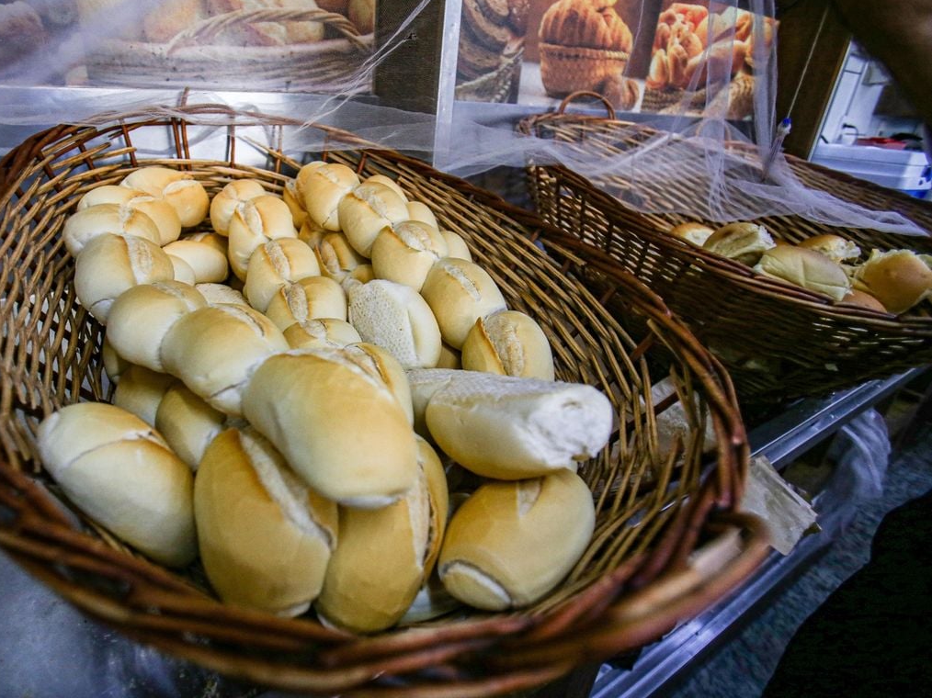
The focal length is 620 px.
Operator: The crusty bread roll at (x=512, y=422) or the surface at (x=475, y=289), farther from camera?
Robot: the surface at (x=475, y=289)
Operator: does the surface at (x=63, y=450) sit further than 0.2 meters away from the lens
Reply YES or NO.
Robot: YES
